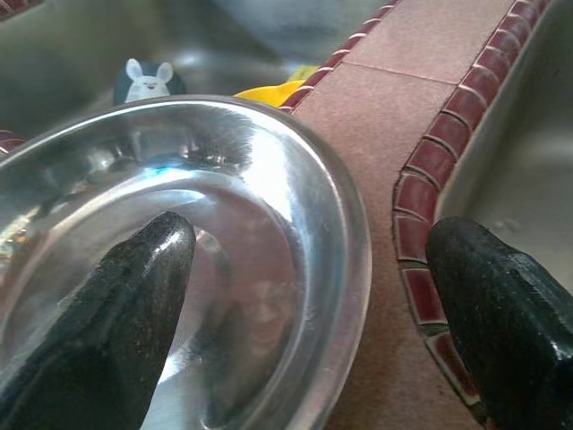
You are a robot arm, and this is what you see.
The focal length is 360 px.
what is distance of the surface at column 354, row 176 to the camera
A rough figure will do. Answer: 14 cm
does the surface at column 243, row 405 sit closer to the lens than the surface at column 442, row 164 does
Yes or no? Answer: yes
Order the surface at column 481, row 115 and the surface at column 414, row 314 by distance to the camera: which is closest? Answer: the surface at column 414, row 314
What's the as-the-crow-flies distance from the surface at column 481, row 115 to the surface at column 414, row 314? A rough figure will do. Answer: 11 cm
Please determine how far apart the surface at column 354, row 176 and the surface at column 482, row 267 are. A rough figure will do. Answer: 7 cm
The surface at column 163, row 357 is less than 10 cm from camera, true? Yes or no? Answer: yes
